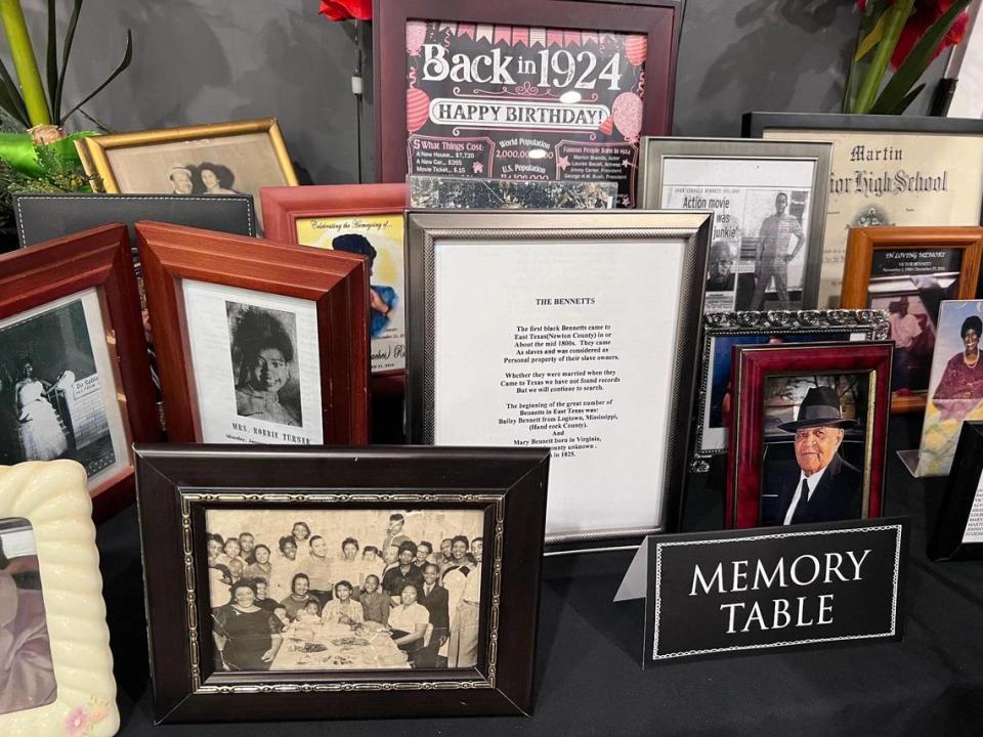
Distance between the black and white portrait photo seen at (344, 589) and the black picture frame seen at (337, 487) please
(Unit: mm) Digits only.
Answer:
67
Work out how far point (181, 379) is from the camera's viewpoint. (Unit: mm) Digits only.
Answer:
847
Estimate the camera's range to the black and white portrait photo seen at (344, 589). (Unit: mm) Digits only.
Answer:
694
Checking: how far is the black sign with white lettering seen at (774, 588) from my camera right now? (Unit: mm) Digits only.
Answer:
765
